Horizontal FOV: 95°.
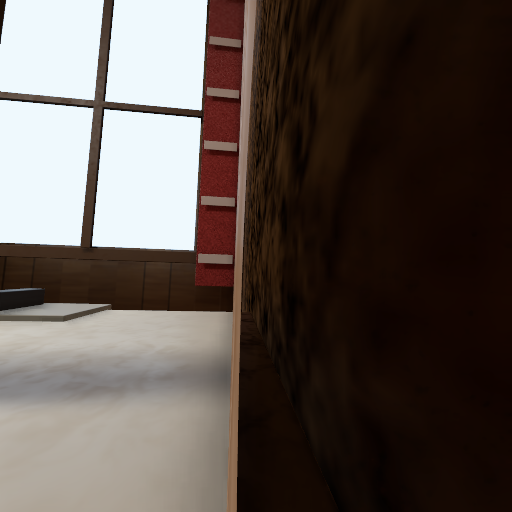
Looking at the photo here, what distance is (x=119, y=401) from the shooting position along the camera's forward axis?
0.600 ft

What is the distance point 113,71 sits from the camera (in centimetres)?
110.1

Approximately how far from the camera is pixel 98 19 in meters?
1.115

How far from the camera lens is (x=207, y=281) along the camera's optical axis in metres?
1.028

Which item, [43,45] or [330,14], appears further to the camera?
[43,45]

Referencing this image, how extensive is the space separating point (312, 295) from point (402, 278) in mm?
82

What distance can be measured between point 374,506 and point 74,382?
24.6cm

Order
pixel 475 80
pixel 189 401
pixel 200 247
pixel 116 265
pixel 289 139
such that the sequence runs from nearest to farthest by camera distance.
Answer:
pixel 475 80
pixel 189 401
pixel 289 139
pixel 200 247
pixel 116 265

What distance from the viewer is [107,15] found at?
1.105 meters

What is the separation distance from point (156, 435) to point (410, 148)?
7.72 inches

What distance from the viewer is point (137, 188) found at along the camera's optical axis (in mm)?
1067

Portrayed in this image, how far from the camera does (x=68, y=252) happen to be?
1013mm

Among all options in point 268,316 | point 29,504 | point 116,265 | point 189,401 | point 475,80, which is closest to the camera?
point 475,80

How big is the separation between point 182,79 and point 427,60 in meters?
1.393

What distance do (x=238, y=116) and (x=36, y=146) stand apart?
91.6cm

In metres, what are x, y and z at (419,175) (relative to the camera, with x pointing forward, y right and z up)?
(0.065, 0.046, 0.023)

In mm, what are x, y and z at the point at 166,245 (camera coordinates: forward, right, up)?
(1059, -407, 48)

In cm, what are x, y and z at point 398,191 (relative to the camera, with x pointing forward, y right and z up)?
(7.4, 4.5, 2.0)

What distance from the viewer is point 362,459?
0.088 m

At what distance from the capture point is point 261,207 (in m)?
0.479

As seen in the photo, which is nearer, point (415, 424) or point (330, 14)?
point (415, 424)

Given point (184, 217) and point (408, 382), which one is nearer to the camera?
point (408, 382)

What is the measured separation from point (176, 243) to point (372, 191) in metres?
1.058
